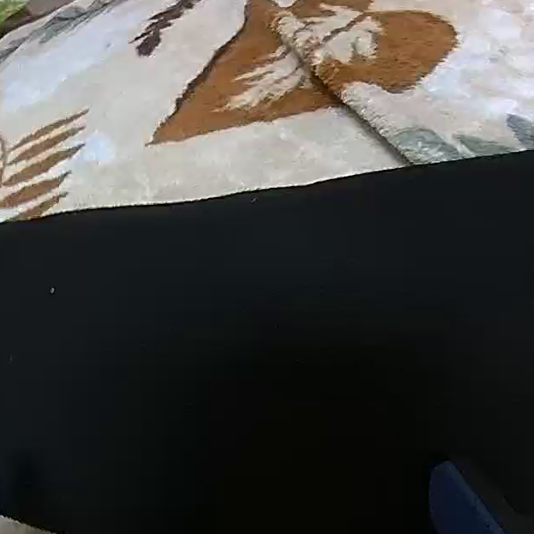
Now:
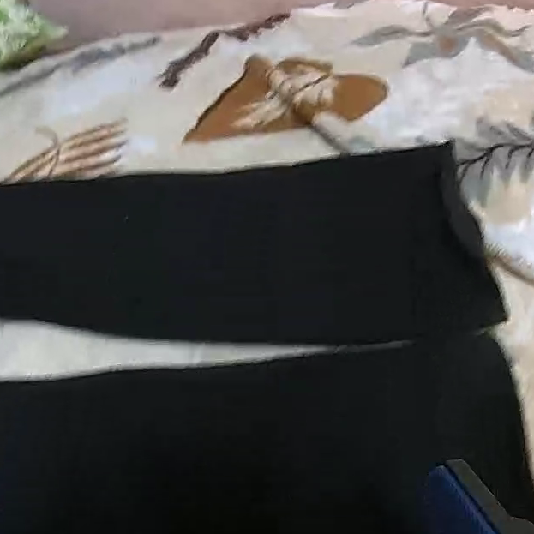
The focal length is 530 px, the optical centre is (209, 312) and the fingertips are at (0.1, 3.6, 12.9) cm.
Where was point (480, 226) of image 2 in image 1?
out of view
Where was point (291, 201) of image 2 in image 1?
[315, 263]
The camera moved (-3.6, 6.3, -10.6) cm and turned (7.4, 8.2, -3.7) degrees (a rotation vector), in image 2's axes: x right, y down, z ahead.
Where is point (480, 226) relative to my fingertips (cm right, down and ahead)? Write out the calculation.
Same point in image 1: out of view, so can't triangulate
Depth by eye ≈ 22.3 cm
Right of the camera ≈ 12.7 cm
Down from the camera ≈ -4.0 cm
From the fingertips = (right, down, depth) - fingertips = (12.7, -4.0, 22.3) - (0.1, 3.6, 12.9) = (12.6, -7.6, 9.4) cm
Would closing now pinch that exact spot? no
